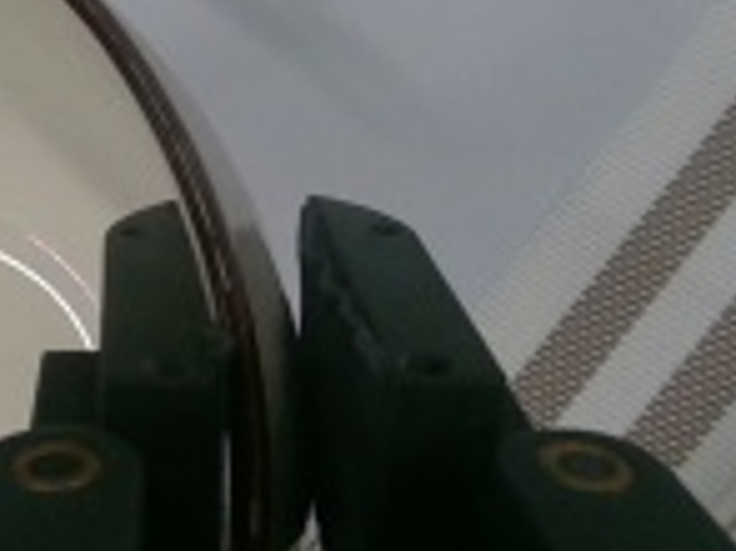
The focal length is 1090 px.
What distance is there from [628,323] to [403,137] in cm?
5.9

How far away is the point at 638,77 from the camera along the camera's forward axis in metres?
0.236

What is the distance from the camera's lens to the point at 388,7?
0.811ft

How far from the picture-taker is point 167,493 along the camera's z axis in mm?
75

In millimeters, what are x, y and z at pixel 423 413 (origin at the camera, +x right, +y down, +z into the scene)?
(3, 9, 77)

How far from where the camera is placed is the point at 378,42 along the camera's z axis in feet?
0.807

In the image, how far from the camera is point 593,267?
9.11 inches

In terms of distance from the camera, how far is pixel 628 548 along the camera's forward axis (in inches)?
2.67

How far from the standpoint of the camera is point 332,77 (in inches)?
9.70

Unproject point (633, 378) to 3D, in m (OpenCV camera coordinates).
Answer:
(0.050, 0.020, 0.227)

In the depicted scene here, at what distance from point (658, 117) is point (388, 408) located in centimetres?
17.2

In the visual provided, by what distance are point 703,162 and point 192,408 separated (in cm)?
17.7

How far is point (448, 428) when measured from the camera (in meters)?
0.078

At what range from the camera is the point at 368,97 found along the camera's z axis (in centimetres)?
24.4

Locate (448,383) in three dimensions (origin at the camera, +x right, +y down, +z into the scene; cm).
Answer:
(0.5, 0.7, 7.7)
